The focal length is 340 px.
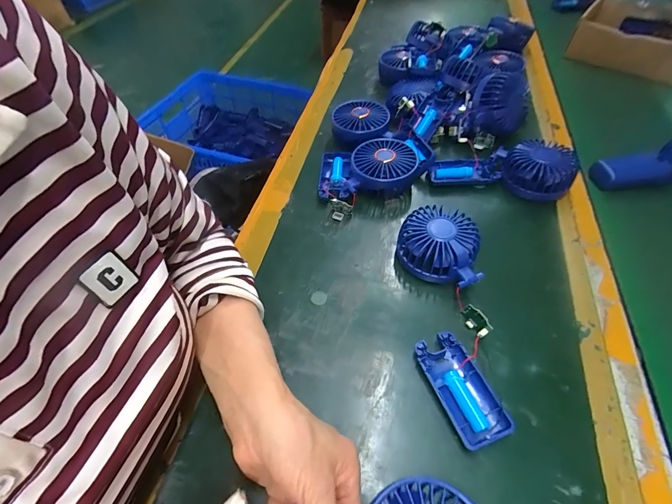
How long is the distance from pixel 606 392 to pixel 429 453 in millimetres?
167

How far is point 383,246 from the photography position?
405 mm

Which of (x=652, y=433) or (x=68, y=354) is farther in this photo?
(x=652, y=433)

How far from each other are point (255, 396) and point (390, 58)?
0.630m

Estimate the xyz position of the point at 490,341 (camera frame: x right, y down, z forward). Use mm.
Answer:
(148, 86, 322)

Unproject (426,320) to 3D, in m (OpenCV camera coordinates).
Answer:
(0.094, 0.071, 0.349)

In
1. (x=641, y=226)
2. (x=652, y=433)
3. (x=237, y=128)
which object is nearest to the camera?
(x=652, y=433)

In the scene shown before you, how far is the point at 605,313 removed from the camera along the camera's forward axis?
340mm

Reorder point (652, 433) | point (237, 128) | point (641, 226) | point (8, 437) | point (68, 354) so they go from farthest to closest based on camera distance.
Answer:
point (237, 128), point (641, 226), point (652, 433), point (68, 354), point (8, 437)

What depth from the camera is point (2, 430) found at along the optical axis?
0.148 meters

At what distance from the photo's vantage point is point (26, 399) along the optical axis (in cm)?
15.4

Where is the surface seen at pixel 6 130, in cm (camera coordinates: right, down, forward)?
(-13.7, -5.1, 14.0)

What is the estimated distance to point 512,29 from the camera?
2.143 ft

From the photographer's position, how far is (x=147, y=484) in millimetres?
253

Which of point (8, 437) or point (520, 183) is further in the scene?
point (520, 183)

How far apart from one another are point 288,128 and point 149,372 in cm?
132.9

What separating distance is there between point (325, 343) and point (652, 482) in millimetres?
276

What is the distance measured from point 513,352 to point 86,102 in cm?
37.8

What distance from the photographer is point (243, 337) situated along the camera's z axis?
258 millimetres

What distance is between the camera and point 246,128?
1451 mm

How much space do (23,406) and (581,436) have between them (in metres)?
0.373

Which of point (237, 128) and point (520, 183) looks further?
point (237, 128)

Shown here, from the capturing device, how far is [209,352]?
25.9 cm
